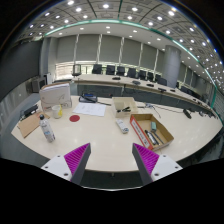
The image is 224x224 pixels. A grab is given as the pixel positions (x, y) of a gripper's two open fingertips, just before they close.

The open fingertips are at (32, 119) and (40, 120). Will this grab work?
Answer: No

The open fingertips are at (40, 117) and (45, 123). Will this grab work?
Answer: Yes

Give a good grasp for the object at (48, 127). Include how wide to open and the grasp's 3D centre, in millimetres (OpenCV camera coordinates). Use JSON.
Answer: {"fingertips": [[38, 123], [47, 118]], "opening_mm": 65, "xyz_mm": [-382, 52, 361]}

